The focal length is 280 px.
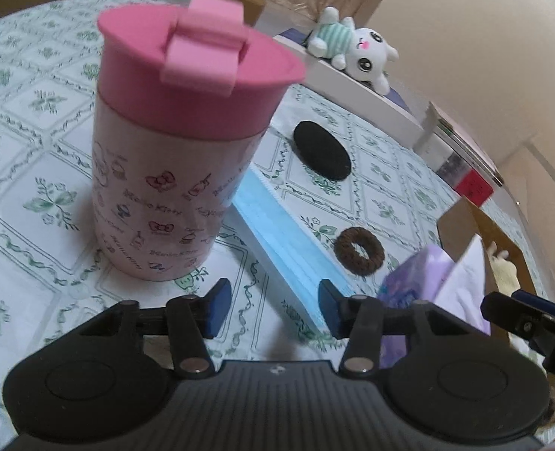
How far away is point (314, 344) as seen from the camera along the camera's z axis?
0.588 ft

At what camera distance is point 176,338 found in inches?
2.84

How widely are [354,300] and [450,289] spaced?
0.369 ft

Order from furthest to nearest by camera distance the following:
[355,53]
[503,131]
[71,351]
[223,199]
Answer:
[503,131]
[355,53]
[223,199]
[71,351]

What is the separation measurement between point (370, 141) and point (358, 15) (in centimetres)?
149.4

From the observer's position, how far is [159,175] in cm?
10.0

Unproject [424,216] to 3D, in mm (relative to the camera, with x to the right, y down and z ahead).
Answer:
(221, -13, 382)

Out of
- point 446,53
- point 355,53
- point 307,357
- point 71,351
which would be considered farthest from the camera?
point 446,53

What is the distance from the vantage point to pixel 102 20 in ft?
0.22

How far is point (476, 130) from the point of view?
1273 millimetres

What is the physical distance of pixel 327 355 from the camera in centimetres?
17.7

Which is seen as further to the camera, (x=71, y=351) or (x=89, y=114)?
(x=89, y=114)

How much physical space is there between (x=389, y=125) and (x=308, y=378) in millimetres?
553

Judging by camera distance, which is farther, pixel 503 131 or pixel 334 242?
pixel 503 131

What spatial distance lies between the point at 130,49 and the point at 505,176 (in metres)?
1.96

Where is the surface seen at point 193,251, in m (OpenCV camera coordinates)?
(-0.048, 0.015, 0.155)

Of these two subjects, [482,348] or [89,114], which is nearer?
[482,348]

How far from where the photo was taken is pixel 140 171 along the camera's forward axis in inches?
3.86

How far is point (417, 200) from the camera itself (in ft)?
1.31

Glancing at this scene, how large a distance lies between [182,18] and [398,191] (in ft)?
1.26

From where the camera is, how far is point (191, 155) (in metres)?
0.10

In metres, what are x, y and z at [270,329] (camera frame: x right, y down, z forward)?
(-0.005, 0.067, 0.173)

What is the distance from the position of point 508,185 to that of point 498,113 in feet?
1.45
